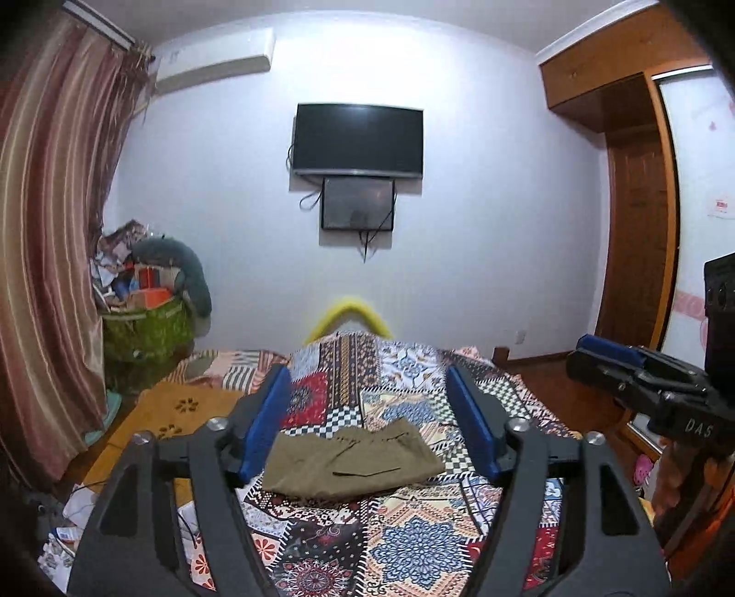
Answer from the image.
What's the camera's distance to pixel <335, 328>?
about 169.2 cm
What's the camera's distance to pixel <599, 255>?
about 184.4 cm
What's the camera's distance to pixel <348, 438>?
about 52.2 cm
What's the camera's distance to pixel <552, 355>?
about 201.7 cm
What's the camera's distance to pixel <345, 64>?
about 132.1 cm
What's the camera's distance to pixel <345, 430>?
about 55.6 cm
